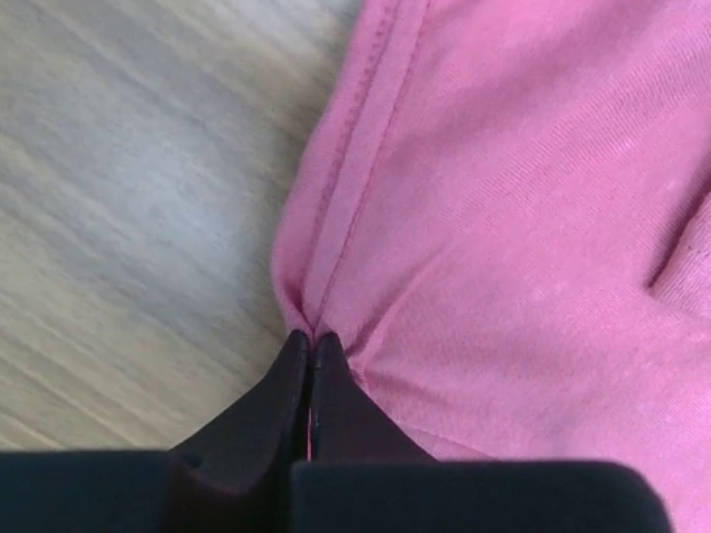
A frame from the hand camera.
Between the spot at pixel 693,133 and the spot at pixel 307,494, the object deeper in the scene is the spot at pixel 693,133.
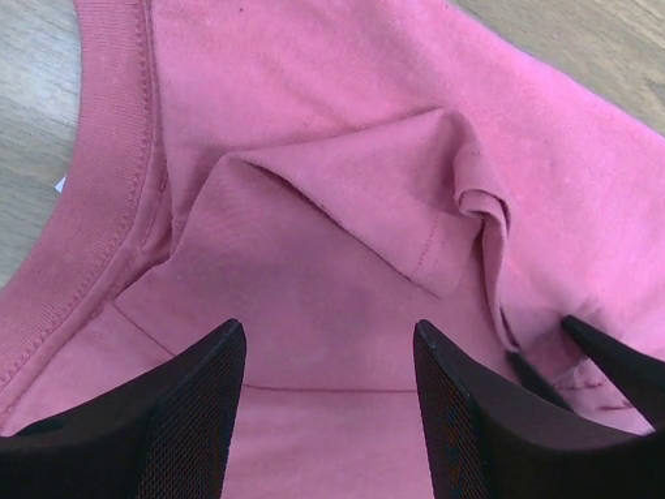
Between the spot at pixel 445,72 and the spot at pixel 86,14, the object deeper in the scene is the spot at pixel 445,72.
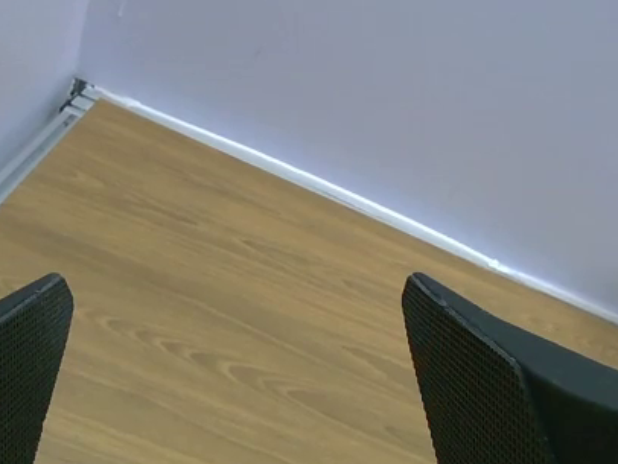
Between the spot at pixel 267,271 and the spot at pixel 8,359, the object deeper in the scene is the spot at pixel 267,271.
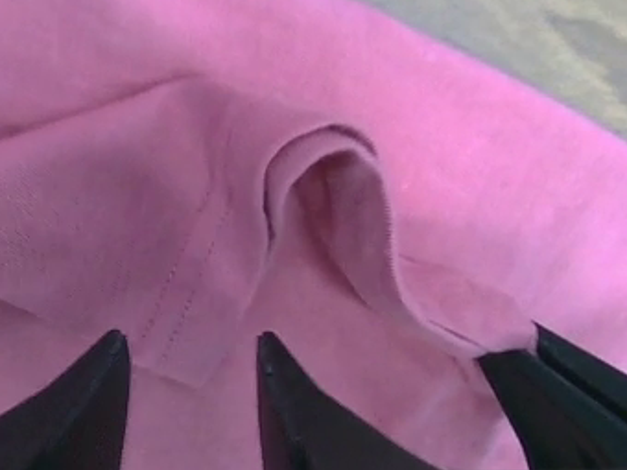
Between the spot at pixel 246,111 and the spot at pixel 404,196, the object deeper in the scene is the spot at pixel 404,196.
